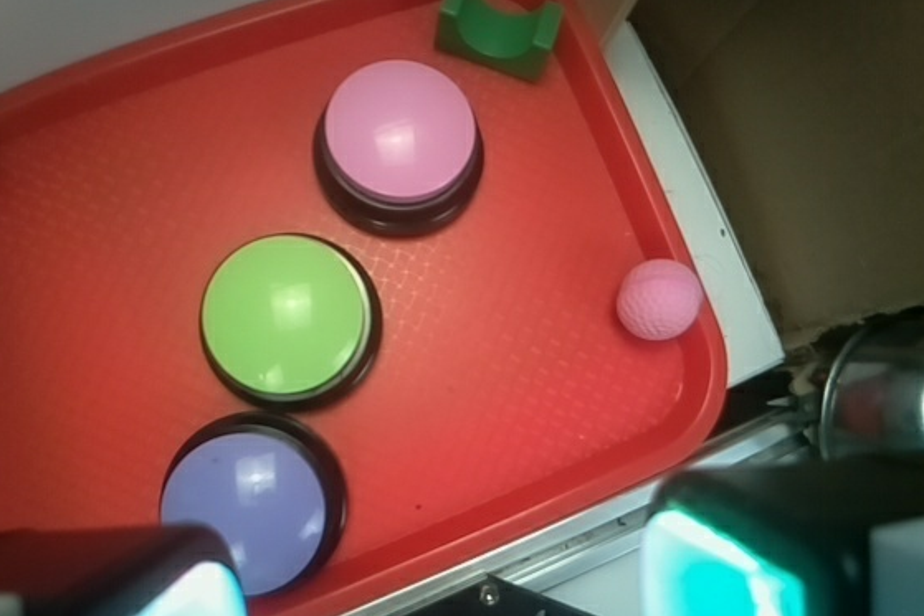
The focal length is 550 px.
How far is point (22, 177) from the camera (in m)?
0.266
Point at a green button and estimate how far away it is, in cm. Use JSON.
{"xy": [286, 316], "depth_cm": 24.1}
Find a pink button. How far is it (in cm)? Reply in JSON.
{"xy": [400, 123], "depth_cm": 25.3}
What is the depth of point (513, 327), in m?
0.286
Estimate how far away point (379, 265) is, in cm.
28.1
